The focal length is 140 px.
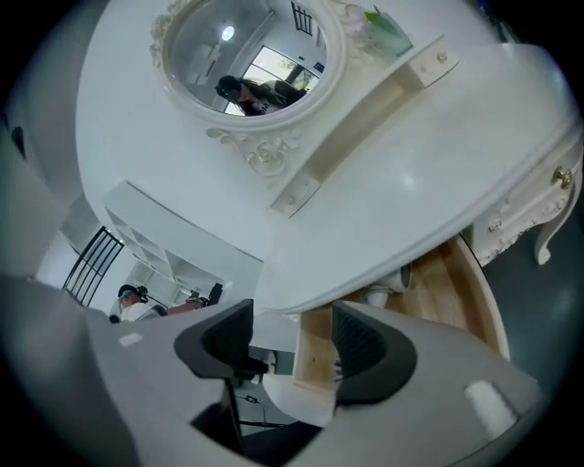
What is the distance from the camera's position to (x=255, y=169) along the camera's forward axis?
0.453 metres

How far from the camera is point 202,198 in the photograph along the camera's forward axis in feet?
2.106

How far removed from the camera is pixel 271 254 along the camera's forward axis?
0.466 metres

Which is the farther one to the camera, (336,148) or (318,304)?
(336,148)

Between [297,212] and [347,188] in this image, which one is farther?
[297,212]

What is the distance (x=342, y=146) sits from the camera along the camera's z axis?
324 mm

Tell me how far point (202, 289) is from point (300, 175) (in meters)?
1.422

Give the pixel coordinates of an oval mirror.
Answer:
(242, 51)

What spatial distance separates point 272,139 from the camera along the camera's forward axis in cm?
37.3

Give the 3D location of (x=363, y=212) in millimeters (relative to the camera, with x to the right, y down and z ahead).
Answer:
(106, -30, 193)

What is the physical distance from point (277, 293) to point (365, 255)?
8.48 inches

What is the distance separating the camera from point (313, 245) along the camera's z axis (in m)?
0.270

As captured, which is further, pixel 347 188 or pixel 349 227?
pixel 347 188

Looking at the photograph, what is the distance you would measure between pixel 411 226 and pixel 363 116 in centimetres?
33.2

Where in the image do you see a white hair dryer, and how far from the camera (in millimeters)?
(396, 279), 161 millimeters

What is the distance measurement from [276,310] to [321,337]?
0.115 m

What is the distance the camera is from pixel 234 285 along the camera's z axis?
80.2 cm

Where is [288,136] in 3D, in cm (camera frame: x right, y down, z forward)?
(-1.3, -28.8, 36.3)

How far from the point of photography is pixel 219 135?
37.4 centimetres
